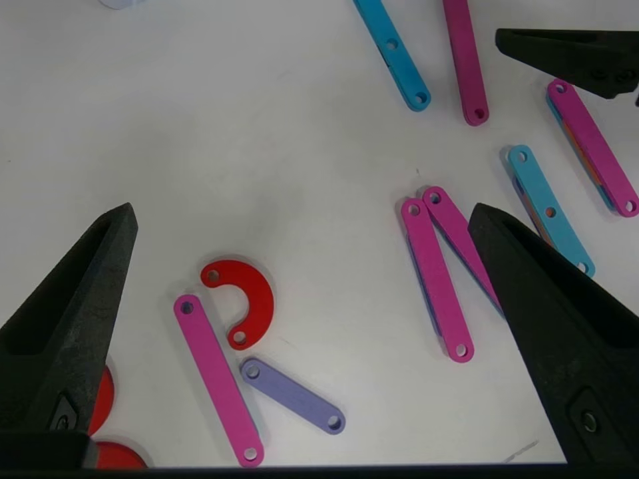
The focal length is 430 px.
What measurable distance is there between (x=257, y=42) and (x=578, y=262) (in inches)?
12.32

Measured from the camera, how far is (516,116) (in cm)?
37.9

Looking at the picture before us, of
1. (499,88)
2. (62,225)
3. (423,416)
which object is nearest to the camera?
(62,225)

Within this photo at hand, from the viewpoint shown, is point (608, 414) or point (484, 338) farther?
point (484, 338)

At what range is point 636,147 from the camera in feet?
1.296

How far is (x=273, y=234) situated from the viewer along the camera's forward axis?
0.332 metres

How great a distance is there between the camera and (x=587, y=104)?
1.284 ft

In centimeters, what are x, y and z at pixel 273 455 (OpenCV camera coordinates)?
(-3.4, 15.9, 31.4)

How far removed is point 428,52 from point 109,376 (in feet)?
1.192

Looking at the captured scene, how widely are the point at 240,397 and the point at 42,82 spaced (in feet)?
0.945

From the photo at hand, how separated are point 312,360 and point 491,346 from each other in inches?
5.60

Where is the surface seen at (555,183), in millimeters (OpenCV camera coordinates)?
(195, -46, 378)

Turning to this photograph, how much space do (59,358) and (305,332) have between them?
0.863 feet

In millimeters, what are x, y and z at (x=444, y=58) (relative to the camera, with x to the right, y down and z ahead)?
(105, -154, 375)

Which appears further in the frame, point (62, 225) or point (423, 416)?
point (423, 416)

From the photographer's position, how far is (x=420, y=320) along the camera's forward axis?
345mm

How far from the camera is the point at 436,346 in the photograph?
34.5 cm

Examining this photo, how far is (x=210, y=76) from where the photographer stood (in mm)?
338

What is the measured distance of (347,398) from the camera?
1.076ft

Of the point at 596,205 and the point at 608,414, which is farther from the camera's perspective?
the point at 596,205

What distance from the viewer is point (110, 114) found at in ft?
1.052

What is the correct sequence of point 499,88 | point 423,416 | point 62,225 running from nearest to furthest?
point 62,225 < point 423,416 < point 499,88

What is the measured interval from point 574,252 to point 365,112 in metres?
0.200
